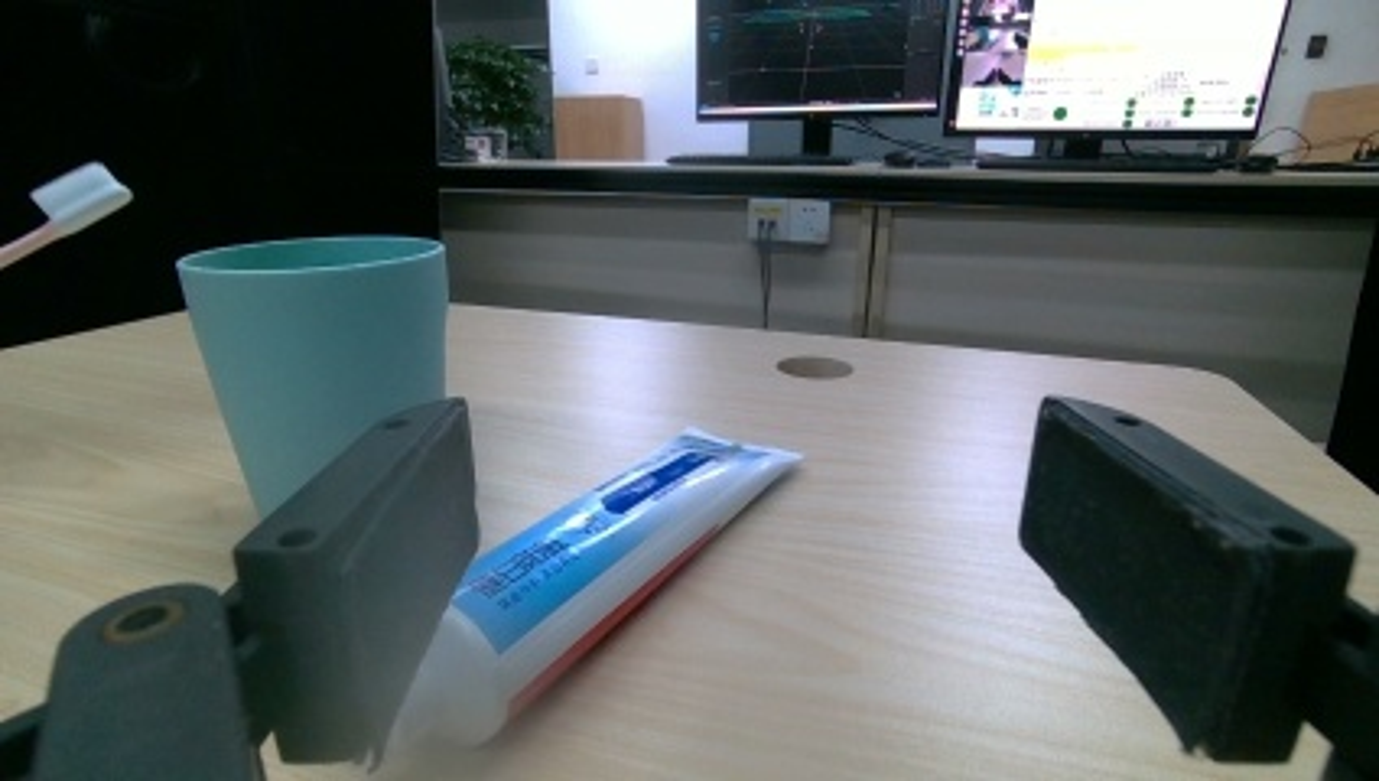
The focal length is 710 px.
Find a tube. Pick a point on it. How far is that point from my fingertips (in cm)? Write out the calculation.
Where the fingertips would meet: at (744, 430), depth ≈ 11.2 cm
Tube: at (557, 584), depth ≈ 18.2 cm
Ahead = object depth − fingertip depth = 18.2 − 11.2 = 7.0 cm
Right of the fingertips ≈ -4.2 cm
Down from the fingertips ≈ 4.4 cm
Distance = √(ahead² + right² + down²) = √(7.0² + (-4.2)² + 4.4²) = 9.3 cm
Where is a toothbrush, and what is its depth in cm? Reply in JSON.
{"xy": [82, 193], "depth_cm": 27.2}
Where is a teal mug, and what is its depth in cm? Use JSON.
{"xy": [317, 310], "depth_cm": 21.8}
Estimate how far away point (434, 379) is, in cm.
26.1
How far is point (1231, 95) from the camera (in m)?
1.374
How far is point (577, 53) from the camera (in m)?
2.802
